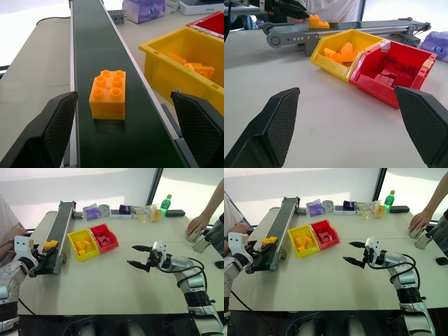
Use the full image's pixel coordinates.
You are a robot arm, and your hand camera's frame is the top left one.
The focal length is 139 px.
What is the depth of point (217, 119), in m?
0.062
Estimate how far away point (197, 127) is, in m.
0.071
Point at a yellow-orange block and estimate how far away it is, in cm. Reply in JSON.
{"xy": [108, 94], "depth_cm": 12.2}
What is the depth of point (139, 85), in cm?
16.0
